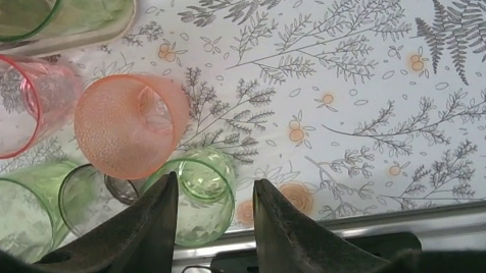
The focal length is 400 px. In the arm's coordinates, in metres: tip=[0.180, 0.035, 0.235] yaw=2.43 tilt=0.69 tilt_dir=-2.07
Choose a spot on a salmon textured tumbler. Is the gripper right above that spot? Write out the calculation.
Salmon textured tumbler: pixel (132, 117)
Where the gripper would land: (261, 107)
Error right in the picture ≈ -0.119 m
Error up in the picture ≈ -0.012 m
Picture right, in the arm's axes = (cos(yaw), sin(yaw)) = (cos(2.43), sin(2.43)) = (-0.757, 0.653)
Picture up, in the arm's axes = (-sin(yaw), cos(yaw)) = (-0.653, -0.757)
Move = error right × picture right + error up × picture up = -0.119 × (-0.757, 0.653) + (-0.012) × (-0.653, -0.757) = (0.098, -0.069) m
Target = tip + move = (0.180, 0.035) + (0.098, -0.069) = (0.278, -0.034) m
Distance to move = √(0.098² + (-0.069)²) = 0.120 m
Lined up (within 0.02 m)? 0.120 ≥ 0.02, so no
